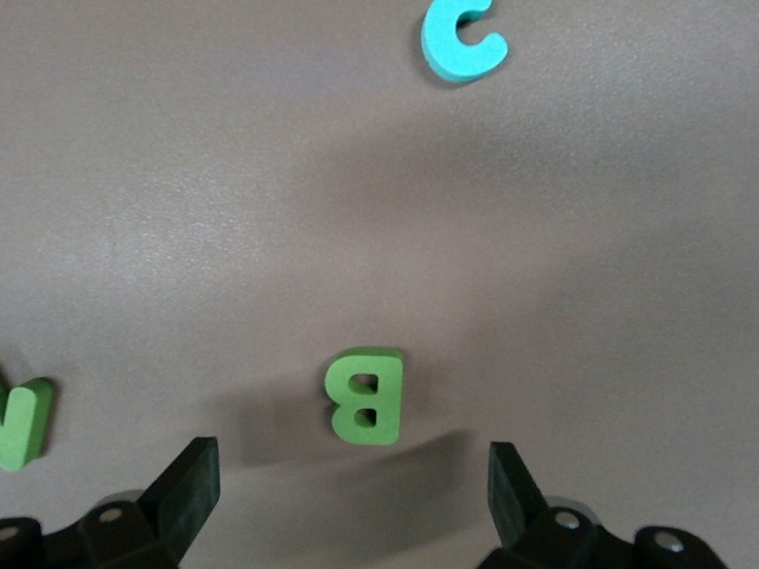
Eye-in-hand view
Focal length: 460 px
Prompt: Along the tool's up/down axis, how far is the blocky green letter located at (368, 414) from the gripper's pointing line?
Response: up by 2 cm

